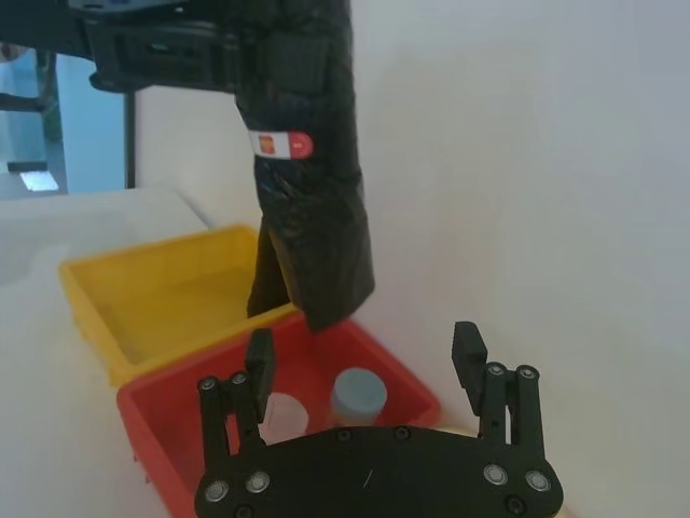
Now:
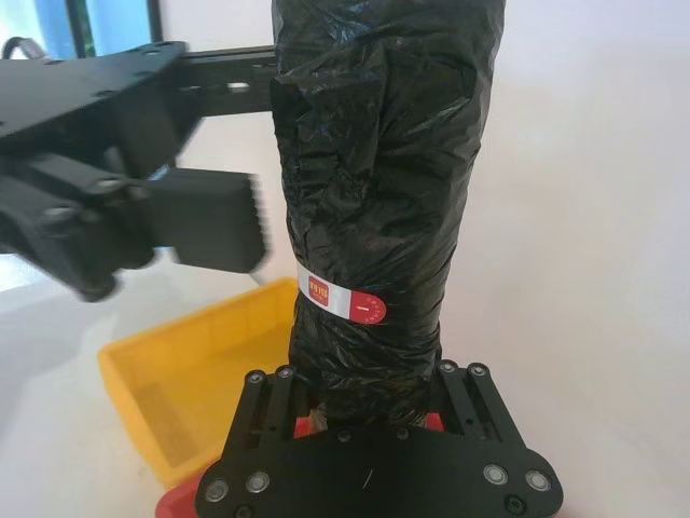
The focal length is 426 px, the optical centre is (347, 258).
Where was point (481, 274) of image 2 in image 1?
[417, 225]
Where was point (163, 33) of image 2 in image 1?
out of view
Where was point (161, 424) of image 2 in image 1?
[113, 340]
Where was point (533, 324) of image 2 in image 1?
[454, 267]
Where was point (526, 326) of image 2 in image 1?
[449, 269]
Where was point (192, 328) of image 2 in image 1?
[149, 257]
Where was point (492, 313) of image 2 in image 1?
[422, 258]
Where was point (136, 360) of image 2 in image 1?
[92, 280]
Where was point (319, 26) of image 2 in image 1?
out of view
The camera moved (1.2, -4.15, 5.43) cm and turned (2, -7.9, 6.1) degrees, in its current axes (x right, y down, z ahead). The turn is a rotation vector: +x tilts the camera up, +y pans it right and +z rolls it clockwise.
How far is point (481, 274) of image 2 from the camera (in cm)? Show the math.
Same point in image 1: (417, 225)
Lens distortion: small
Without the rotation = (417, 225) rotated by (-2, 7.9, -6.1) degrees = (475, 228)
Shift in y = 228 - 274 = -46 px
Pixels from centre = 228 - 258 = -30 px
Depth = (focal length * move down - pixels from centre * move ahead) / shift = (426 * (-4.15) - (-30) * 5.43) / (-46) = (-1767.9 - (-162.9)) / (-46) = -1605 / (-46) = 34.9 cm
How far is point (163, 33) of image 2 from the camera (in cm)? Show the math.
Same point in image 1: out of view, so can't triangulate
Depth by eye: about 76.3 cm
